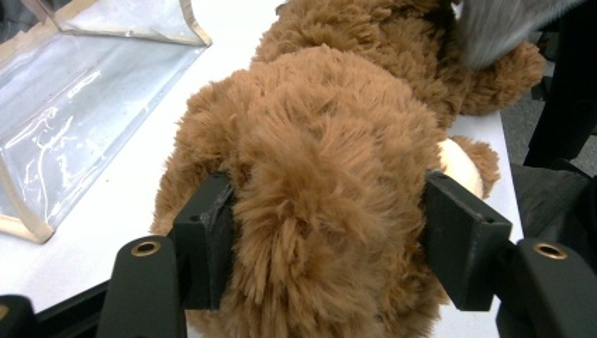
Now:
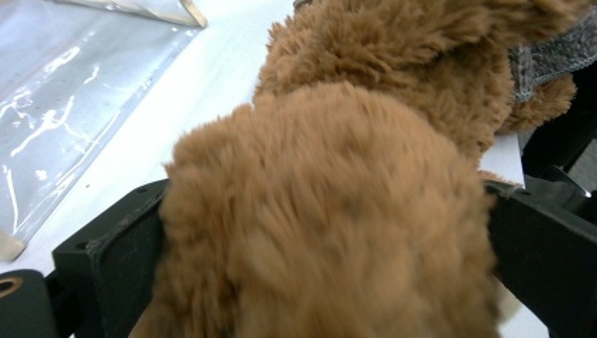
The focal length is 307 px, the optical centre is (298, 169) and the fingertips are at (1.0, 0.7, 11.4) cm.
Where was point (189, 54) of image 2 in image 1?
[195, 68]
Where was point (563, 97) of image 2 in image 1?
[533, 66]
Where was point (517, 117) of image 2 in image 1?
[493, 89]
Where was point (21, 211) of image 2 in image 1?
[51, 203]
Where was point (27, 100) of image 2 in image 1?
[57, 115]
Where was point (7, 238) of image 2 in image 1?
[41, 223]
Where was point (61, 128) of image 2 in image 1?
[85, 136]
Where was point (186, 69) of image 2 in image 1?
[193, 81]
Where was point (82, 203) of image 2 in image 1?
[102, 194]
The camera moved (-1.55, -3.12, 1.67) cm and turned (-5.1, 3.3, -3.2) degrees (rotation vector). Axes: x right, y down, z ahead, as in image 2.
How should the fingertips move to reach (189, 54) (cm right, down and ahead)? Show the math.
Same point in image 1: (195, 68)
Lens distortion: small
With the camera's turn undone = (195, 68) rotated by (5.1, -3.3, 3.2) degrees = (178, 28)
Parallax in y = 28 - 54 = -26 px
Pixels from centre = 28 - 169 = -141 px
Depth = (focal length * move down - pixels from centre * move ahead) / parallax = (307 * (-3.12) - (-141) * 1.67) / (-26) = (-957.84 - (-235.47)) / (-26) = -722.37 / (-26) = 27.8 cm
Right of the camera ≈ -10.0 cm
Down from the camera ≈ -10.5 cm
From the fingertips = (right, down, depth) - fingertips = (-10.0, -10.5, 27.8) - (1.0, 0.7, 11.4) = (-11.0, -11.2, 16.4) cm
Between the fingers? no
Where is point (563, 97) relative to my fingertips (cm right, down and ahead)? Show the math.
Same point in image 1: (533, 66)
Lens distortion: small
With the camera's turn undone = (533, 66) rotated by (5.1, -3.3, 3.2) degrees = (519, 53)
Parallax in x = 519 - 563 = -44 px
Pixels from centre = 519 - 298 = 221 px
Depth = (focal length * move right - pixels from centre * move ahead) / parallax = (307 * (-1.55) - 221 * 1.67) / (-44) = (-475.85 - 369.07) / (-44) = -844.92 / (-44) = 19.2 cm
Right of the camera ≈ 16.8 cm
Down from the camera ≈ -4.5 cm
From the fingertips = (right, down, depth) - fingertips = (16.8, -4.5, 19.2) - (1.0, 0.7, 11.4) = (15.8, -5.2, 7.8) cm
Between the fingers? no
